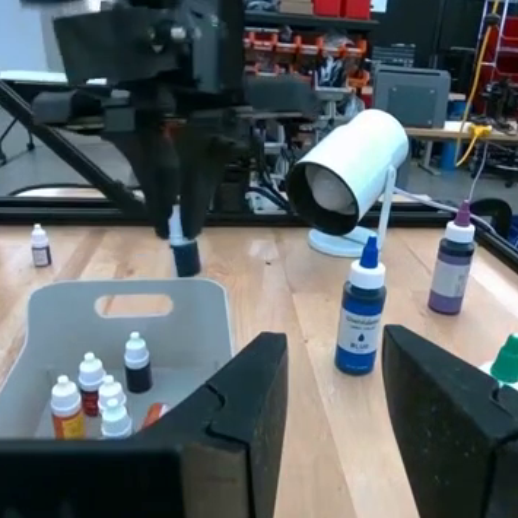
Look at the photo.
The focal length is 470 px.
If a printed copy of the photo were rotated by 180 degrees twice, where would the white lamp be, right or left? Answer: Right
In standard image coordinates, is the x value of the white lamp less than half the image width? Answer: No
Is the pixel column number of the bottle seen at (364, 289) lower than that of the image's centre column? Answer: No
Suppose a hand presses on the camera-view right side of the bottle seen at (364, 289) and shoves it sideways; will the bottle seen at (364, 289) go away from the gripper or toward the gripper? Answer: Toward the gripper
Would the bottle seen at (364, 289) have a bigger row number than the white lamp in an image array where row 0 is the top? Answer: Yes
